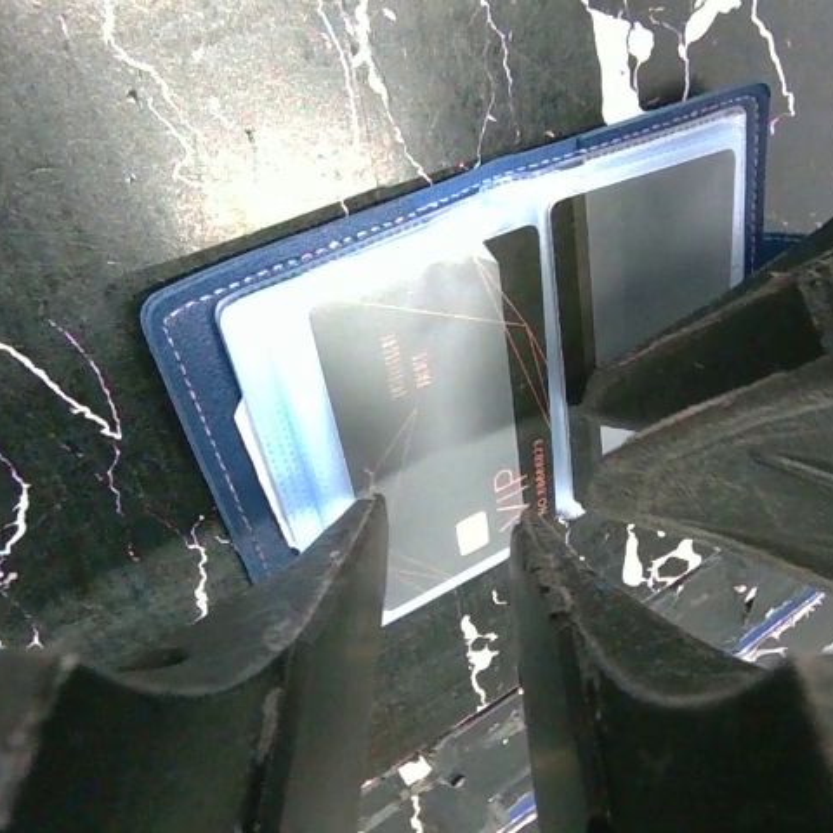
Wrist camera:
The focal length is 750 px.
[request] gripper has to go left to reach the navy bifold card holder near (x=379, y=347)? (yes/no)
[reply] Yes.
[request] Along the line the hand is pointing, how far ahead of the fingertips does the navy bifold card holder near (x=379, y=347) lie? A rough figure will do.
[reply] Approximately 3 cm.
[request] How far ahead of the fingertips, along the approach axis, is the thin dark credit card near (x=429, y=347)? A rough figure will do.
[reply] Approximately 3 cm.
